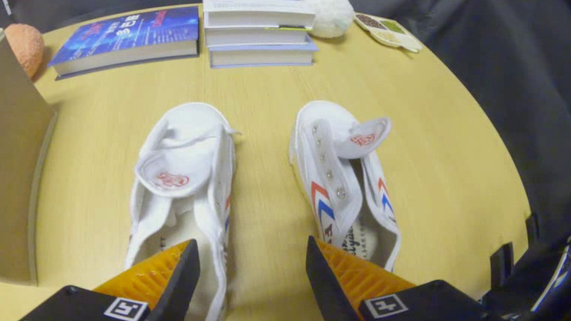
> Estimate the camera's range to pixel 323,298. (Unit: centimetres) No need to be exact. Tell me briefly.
It's 10 centimeters away.
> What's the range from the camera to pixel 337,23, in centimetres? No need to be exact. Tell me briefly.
It's about 38 centimeters away.
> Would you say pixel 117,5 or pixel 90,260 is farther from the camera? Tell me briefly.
I'd go with pixel 117,5.
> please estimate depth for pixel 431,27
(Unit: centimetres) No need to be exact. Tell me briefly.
67 centimeters or so.
